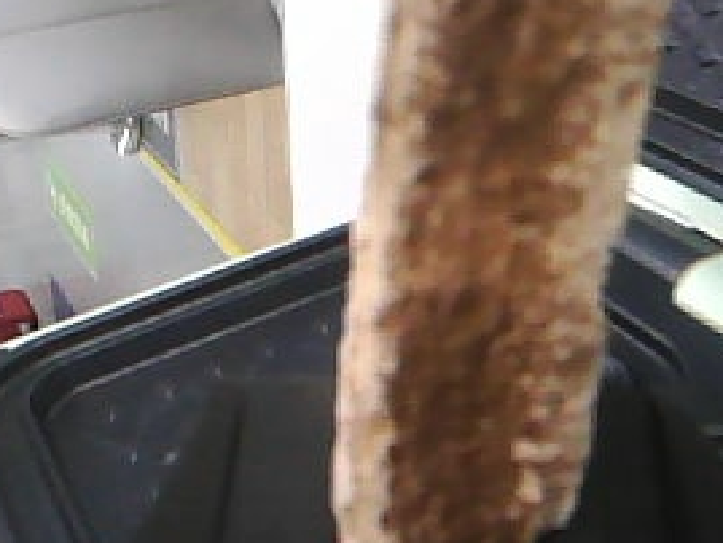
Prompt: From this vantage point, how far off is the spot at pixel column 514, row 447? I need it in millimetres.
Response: 85 mm

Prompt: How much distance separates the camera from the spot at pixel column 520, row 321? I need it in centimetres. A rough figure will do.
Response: 8 cm

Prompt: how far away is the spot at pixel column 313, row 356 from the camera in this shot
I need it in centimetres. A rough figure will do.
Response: 29 cm

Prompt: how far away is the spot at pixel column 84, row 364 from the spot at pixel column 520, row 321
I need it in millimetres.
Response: 225 mm

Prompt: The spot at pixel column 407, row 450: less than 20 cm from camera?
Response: yep

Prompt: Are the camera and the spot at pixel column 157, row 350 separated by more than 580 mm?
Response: nope

